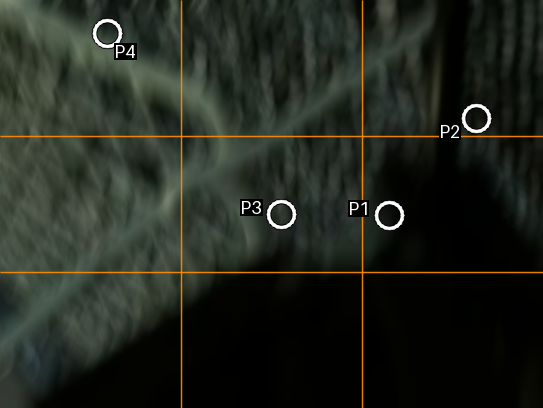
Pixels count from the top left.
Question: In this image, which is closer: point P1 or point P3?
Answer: point P1

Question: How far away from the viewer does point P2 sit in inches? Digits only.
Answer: 15.1

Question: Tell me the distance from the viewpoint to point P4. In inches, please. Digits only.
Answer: 22.8

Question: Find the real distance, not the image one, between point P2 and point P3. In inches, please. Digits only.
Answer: 7.3

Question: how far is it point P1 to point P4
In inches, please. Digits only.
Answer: 18.3

